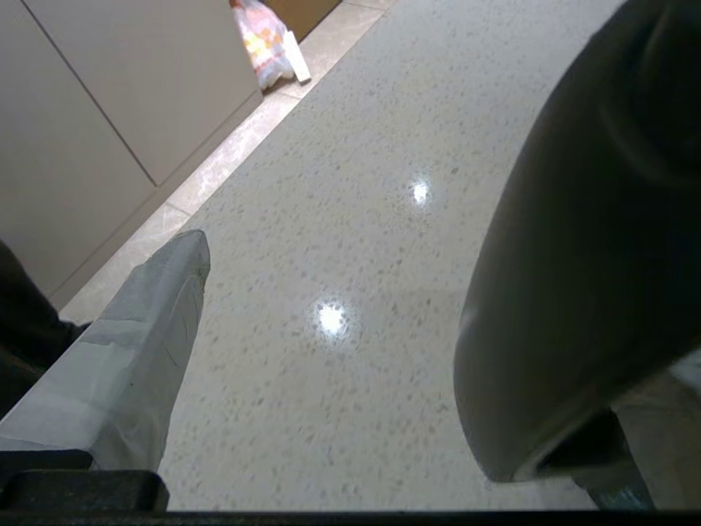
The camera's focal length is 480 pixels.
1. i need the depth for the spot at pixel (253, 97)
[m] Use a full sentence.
From where the picture was taken, the spot at pixel (253, 97) is about 1.74 m away.
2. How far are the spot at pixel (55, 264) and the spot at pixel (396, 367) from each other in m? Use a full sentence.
Taking depth into account, the spot at pixel (55, 264) and the spot at pixel (396, 367) are 1.36 m apart.
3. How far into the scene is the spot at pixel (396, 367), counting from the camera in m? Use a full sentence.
Looking through the camera, the spot at pixel (396, 367) is about 0.26 m away.
